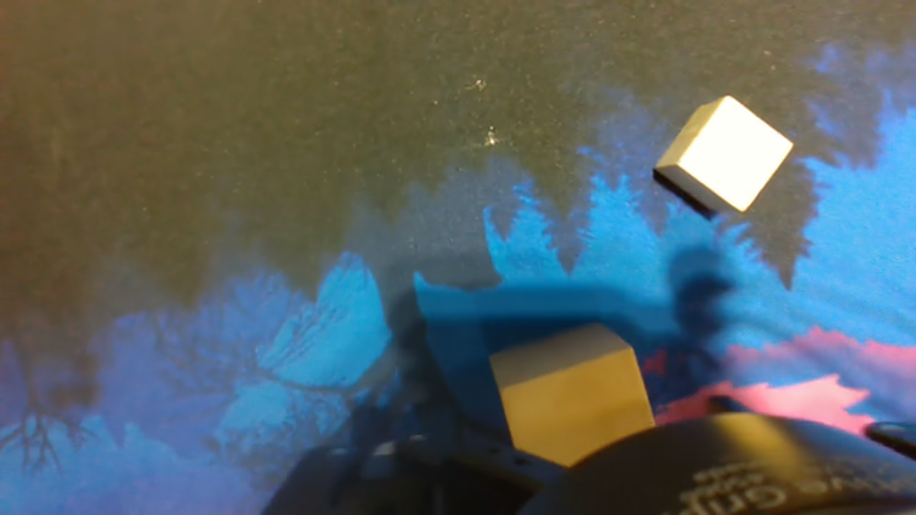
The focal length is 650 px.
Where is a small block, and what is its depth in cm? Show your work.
Location: (723, 158)
Edges: (693, 197), (754, 115)
Span in the image = √((754 − 693)² + (197 − 115)²) = 102 px
Actual span ≈ 3.6 cm
Distance = focal length × actual span ÷ span in the image = 650 × 3.6 ÷ 102 = 22.9 cm
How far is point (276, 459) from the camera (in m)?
0.267
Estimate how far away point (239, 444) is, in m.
0.267
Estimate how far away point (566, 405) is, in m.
0.217
